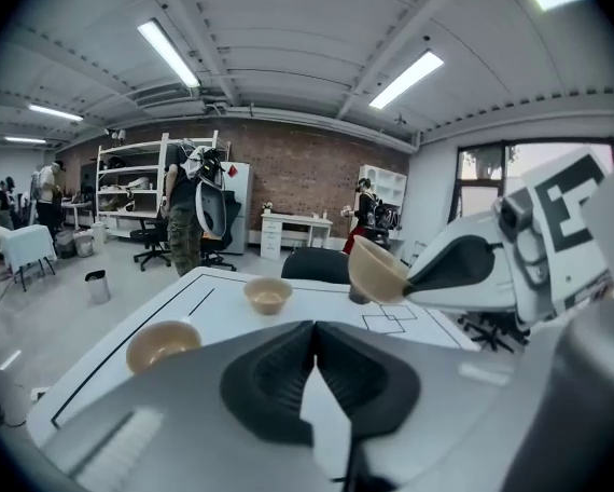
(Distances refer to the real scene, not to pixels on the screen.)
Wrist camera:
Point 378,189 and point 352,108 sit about 1.60 metres from each other.
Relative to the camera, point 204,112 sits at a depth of 2.15 metres.
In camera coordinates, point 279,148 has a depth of 2.75 metres.
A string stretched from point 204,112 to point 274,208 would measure 2.29 metres.
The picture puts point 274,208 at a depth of 3.06 metres.
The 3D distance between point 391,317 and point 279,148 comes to 3.20 metres.
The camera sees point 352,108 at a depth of 2.29 metres.
